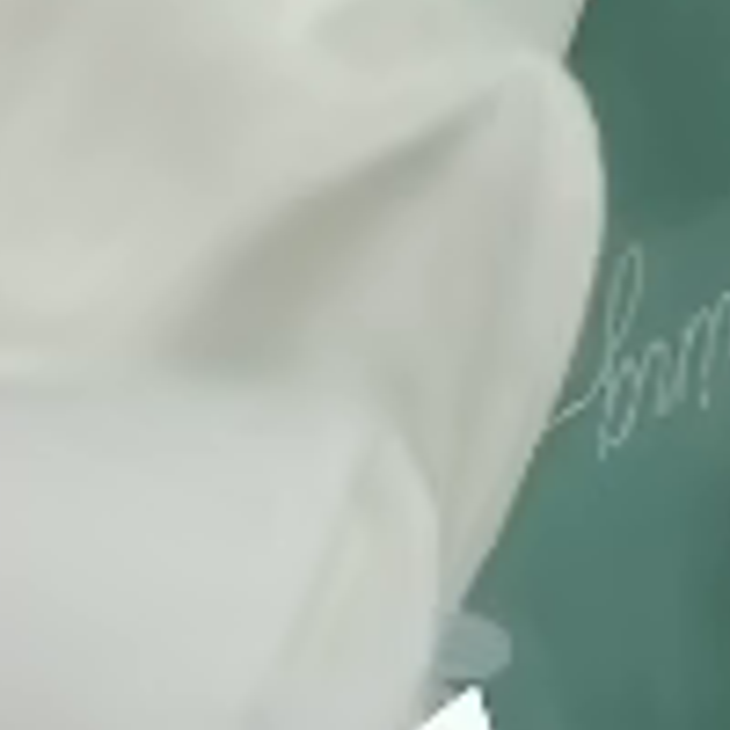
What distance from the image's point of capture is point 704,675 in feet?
1.261

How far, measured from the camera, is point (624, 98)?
1.198 feet

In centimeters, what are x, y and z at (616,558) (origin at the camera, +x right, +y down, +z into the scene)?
(5.2, 4.0, 36.3)

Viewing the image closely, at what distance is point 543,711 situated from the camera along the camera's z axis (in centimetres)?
34.4

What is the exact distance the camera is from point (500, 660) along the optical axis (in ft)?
1.101

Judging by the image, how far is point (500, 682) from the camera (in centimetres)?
33.5

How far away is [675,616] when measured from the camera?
37.7 cm

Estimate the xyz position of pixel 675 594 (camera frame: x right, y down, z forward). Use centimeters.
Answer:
(6.7, 5.0, 37.7)

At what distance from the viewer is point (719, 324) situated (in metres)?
0.390

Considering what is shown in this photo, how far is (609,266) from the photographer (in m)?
0.362

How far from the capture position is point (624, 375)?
0.365m
